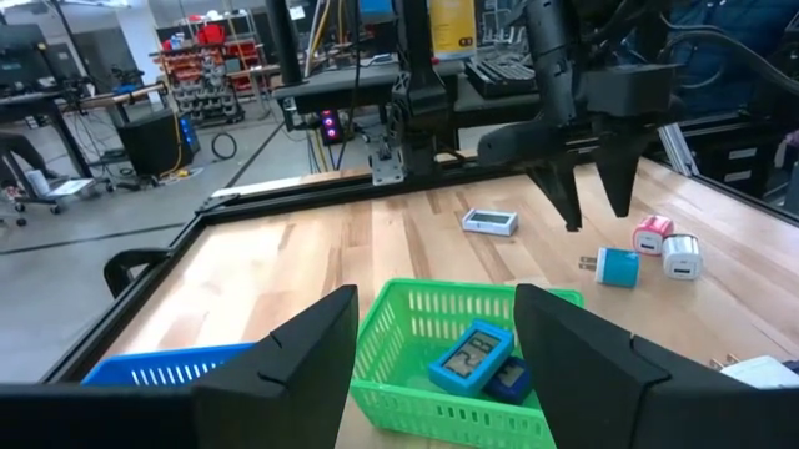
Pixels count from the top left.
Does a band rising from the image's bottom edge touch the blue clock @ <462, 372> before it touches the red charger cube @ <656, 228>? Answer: yes
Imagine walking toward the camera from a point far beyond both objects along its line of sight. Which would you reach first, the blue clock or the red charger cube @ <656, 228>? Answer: the red charger cube
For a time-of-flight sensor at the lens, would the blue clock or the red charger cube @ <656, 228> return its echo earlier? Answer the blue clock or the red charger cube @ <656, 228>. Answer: the blue clock
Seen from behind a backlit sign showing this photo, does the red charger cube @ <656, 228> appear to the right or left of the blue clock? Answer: left
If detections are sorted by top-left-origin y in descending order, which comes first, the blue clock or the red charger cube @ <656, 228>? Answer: the blue clock
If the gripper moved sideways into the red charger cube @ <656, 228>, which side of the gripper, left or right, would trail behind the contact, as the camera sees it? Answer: left
